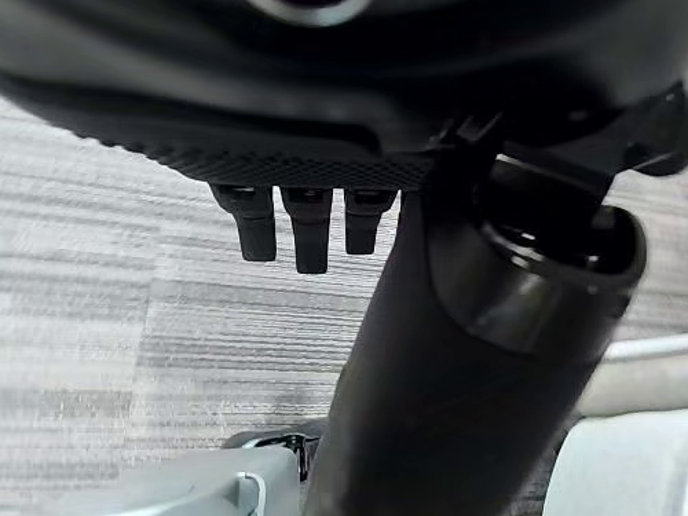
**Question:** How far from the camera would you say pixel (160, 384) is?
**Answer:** roughly 47.8 cm

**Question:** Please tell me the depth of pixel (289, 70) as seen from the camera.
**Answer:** roughly 6.2 cm

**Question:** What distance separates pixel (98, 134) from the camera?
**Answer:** roughly 7.6 cm

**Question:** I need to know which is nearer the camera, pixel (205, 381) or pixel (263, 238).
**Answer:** pixel (263, 238)

